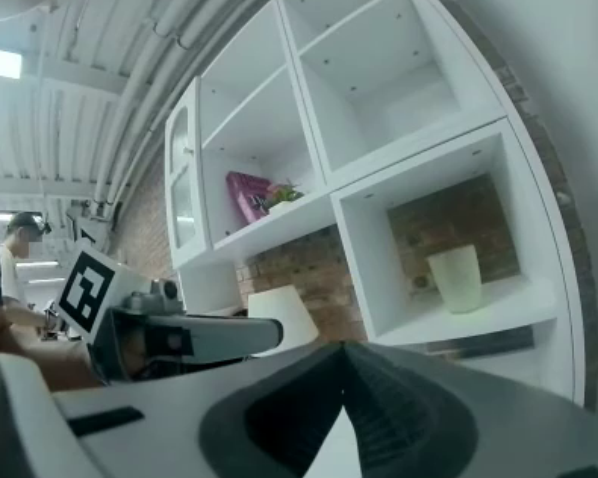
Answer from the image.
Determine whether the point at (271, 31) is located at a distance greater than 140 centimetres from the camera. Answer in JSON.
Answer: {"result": false}
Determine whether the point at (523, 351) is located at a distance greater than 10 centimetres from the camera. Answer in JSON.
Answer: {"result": true}
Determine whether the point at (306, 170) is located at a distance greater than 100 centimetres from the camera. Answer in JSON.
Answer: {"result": false}
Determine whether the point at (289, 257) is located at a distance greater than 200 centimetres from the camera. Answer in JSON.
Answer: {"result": false}
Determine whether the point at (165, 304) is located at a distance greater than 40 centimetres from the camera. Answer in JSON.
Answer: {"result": false}
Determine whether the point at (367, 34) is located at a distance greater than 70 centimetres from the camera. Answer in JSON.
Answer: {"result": false}
